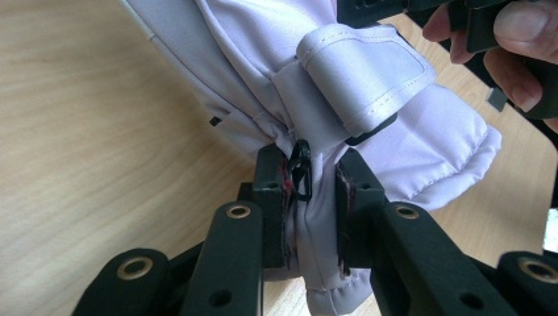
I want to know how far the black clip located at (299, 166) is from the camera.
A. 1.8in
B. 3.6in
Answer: B
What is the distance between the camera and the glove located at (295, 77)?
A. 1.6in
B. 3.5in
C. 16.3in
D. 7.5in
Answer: B
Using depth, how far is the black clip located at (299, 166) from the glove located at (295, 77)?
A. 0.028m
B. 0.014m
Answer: A
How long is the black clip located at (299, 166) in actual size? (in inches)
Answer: 0.7in
